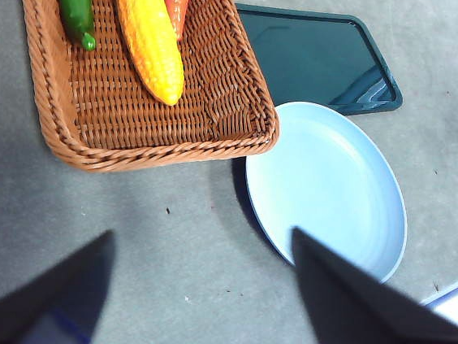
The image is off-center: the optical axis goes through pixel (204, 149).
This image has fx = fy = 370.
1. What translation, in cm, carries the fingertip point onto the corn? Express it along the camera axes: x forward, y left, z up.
[20.0, 4.8, 12.9]
